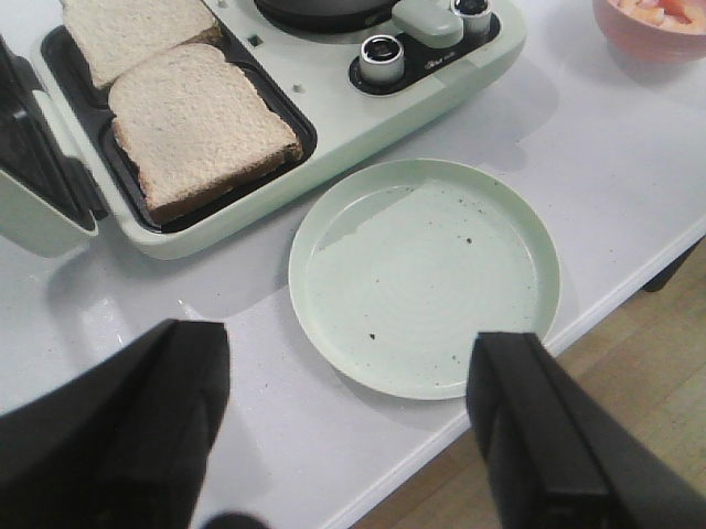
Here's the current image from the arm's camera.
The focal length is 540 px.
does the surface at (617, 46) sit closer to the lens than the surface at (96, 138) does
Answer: no
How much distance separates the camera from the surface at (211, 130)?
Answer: 0.375 meters
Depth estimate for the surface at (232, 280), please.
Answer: 0.398 meters
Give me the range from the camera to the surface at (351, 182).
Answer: 0.413 meters
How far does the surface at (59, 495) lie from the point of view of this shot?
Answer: 0.067 meters
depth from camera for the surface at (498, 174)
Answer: 0.433 meters
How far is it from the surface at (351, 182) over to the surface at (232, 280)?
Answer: 0.116 meters
